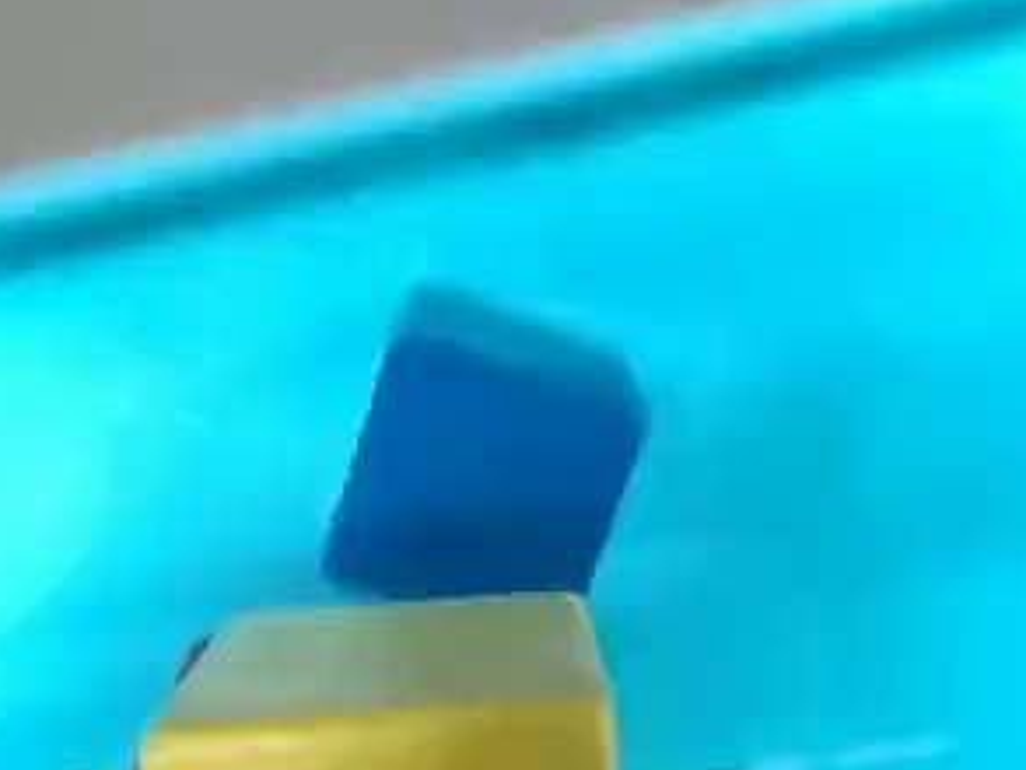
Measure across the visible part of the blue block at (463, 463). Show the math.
Real size ≈ 4.8 cm
Endpoints: (362, 431), (616, 511)
Size in the image = √((616 - 362)² + (511 - 431)²) = 266 px
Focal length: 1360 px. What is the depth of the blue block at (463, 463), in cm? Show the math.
Distance = focal length · real size / size in the image = 1360 · 4.8 / 266 = 24.5 cm
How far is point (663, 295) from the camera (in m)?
0.285
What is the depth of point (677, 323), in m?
0.286
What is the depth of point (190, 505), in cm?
29.7
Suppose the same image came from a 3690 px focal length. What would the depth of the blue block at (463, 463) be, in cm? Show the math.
Distance = focal length · real size / size in the image = 3690 · 4.8 / 266 = 66.6 cm
